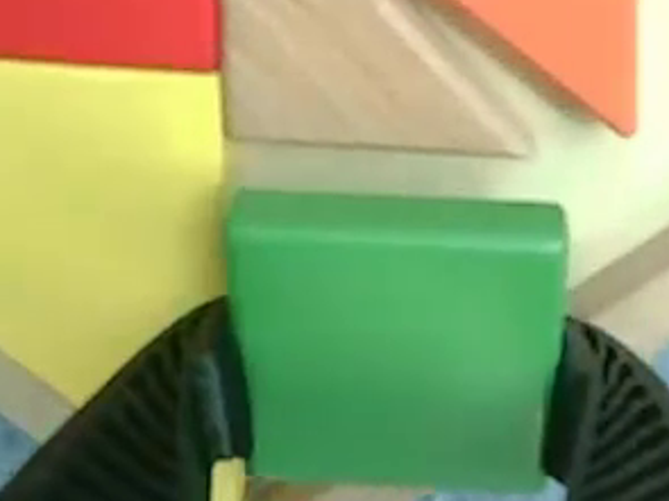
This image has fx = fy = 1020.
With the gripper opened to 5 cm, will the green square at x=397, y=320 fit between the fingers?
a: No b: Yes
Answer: b
